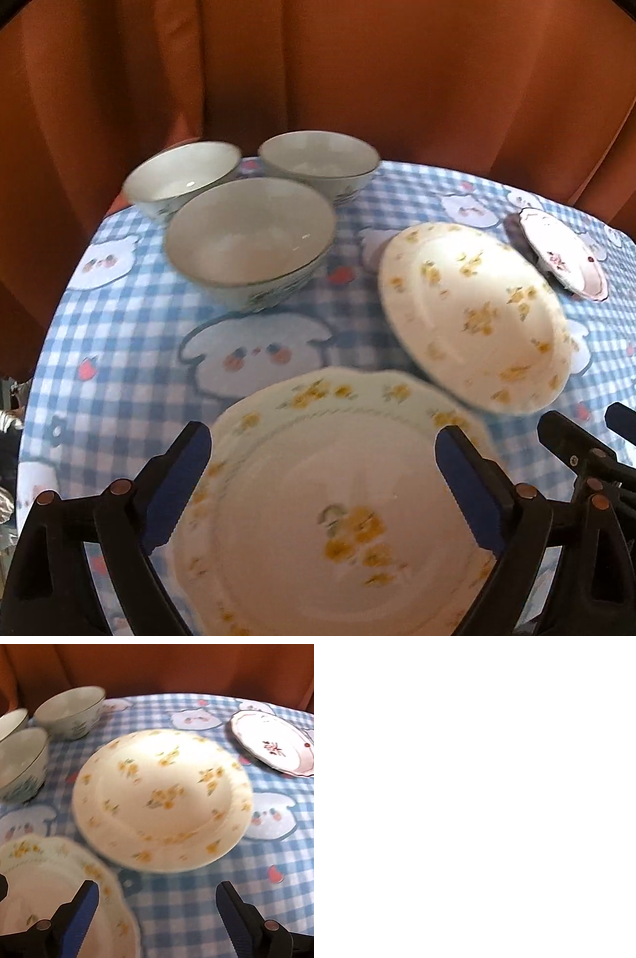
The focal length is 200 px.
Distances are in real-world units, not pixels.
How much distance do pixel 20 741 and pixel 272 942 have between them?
0.352 meters

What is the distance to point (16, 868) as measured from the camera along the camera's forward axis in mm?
181

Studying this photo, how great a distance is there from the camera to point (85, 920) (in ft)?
0.266

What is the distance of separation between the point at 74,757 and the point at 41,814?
0.111 meters

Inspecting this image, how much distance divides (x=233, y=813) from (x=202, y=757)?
98mm

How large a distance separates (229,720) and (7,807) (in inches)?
17.02

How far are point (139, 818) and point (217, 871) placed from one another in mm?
106

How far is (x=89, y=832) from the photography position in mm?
191

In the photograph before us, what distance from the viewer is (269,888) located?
187mm

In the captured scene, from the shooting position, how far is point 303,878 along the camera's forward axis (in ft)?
0.624

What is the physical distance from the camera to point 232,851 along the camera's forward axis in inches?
8.45

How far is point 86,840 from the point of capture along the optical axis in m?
0.224

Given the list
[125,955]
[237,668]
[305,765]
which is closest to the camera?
[125,955]

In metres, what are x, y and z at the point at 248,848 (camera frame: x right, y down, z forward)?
(0.107, 0.052, 0.217)

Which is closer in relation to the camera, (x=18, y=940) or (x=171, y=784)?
(x=18, y=940)

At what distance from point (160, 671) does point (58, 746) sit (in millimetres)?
266

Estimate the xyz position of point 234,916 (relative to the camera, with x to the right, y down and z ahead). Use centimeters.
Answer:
(3.6, 5.2, 7.7)

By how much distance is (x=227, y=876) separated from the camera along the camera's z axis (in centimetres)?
19.7

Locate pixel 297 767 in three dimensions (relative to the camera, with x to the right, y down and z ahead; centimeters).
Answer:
(24.4, -6.9, 29.3)

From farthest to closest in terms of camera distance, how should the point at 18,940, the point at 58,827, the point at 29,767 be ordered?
the point at 58,827
the point at 29,767
the point at 18,940

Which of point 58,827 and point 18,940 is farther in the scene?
point 58,827

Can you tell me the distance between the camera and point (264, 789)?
0.270 metres

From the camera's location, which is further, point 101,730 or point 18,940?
point 101,730
